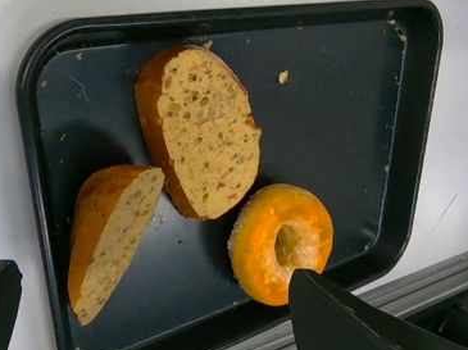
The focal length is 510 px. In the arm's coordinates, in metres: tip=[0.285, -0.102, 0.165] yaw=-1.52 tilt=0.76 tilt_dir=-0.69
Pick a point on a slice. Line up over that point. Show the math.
Slice: at (201, 136)
Spot straight below the gripper: (8, 165)
Gap right in the image ≈ 0.111 m
Gap up in the image ≈ 0.009 m
Image right, in the arm's axes = (cos(yaw), sin(yaw)) = (cos(-1.52), sin(-1.52)) = (0.051, -0.999)
Image up, in the arm's axes = (-sin(yaw), cos(yaw)) = (0.999, 0.051)
Move = gap right * image right + gap up * image up = 0.111 * (0.051, -0.999) + 0.009 * (0.999, 0.051) = (0.015, -0.110) m
New position = tip + move = (0.285, -0.102) + (0.015, -0.110) = (0.300, -0.212) m
Length of the move = sqrt(0.015^2 + (-0.110)^2) = 0.111 m
Lined up before moving (within 0.02 m)? 0.111 >= 0.02, so no
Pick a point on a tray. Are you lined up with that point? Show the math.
Tray: at (344, 125)
Spot straight below the gripper: (8, 165)
Gap right in the image ≈ 0.266 m
Gap up in the image ≈ 0.000 m
Image right, in the arm's axes = (cos(yaw), sin(yaw)) = (cos(-1.52), sin(-1.52)) = (0.051, -0.999)
Image up, in the arm's axes = (-sin(yaw), cos(yaw)) = (0.999, 0.051)
Move = gap right * image right + gap up * image up = 0.266 * (0.051, -0.999) + 0.000 * (0.999, 0.051) = (0.014, -0.266) m
New position = tip + move = (0.285, -0.102) + (0.014, -0.266) = (0.299, -0.368) m
Length of the move = sqrt(0.014^2 + (-0.266)^2) = 0.266 m
Lined up (within 0.02 m)? 0.266 >= 0.02, so no
